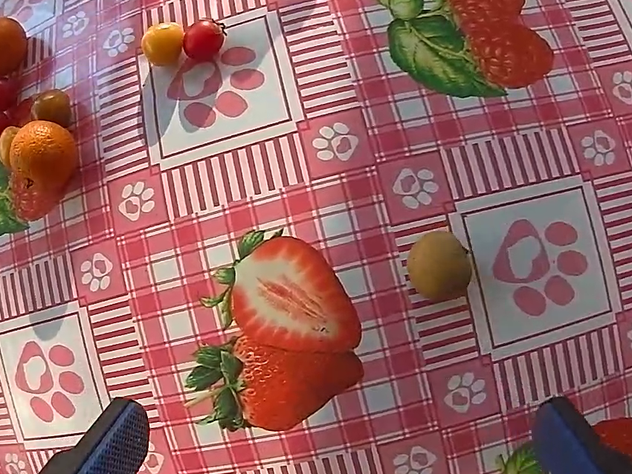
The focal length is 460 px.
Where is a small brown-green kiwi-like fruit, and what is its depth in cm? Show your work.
Location: (439, 262)
Endpoints: (431, 232), (447, 299)
Size in the image = √((447 − 431)² + (299 − 232)²) = 69 px
True size ≈ 2.8 cm
Depth = focal length × true size ÷ size in the image = 460 × 2.8 ÷ 69 = 18.7 cm
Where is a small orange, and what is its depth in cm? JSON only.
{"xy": [1, 44], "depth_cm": 18.4}
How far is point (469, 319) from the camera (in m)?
0.198
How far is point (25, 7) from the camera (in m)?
0.211
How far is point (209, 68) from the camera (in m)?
0.205
